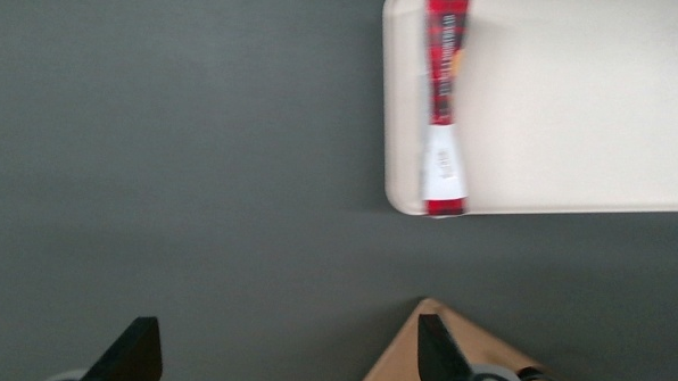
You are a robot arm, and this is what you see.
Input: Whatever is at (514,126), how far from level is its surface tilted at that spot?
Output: 1 deg
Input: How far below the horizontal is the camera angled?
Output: 77 deg
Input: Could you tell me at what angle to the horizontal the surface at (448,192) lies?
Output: 5 deg
